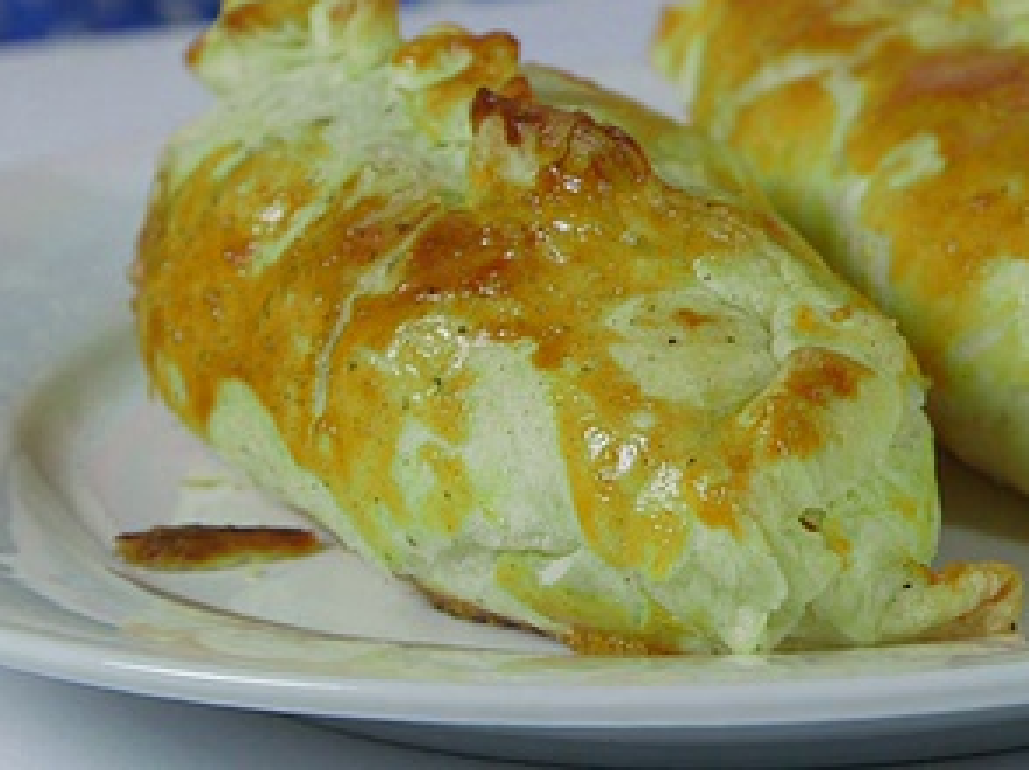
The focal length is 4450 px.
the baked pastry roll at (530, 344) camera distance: 55.1 cm
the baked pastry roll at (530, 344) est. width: 6.7 cm
